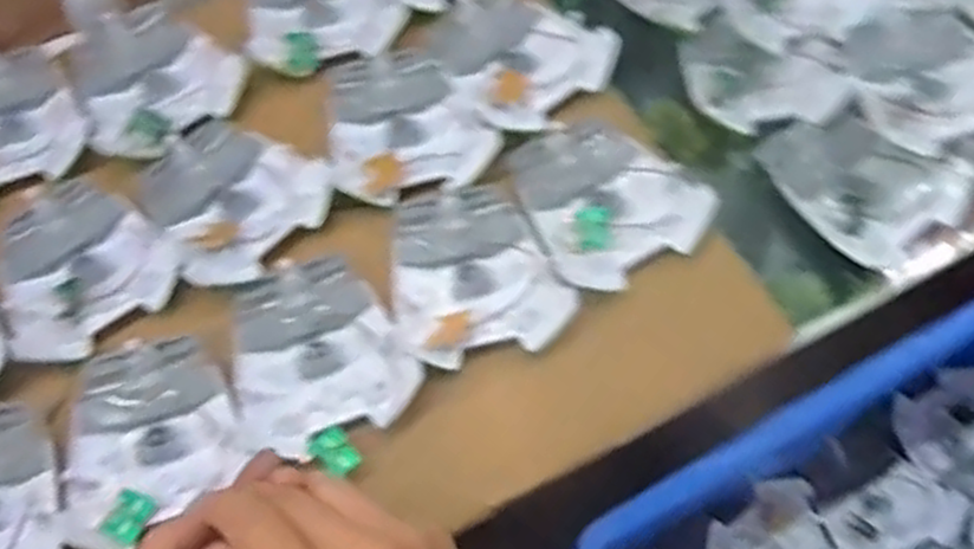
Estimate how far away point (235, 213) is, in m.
0.541
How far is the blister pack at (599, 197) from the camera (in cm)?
55.2
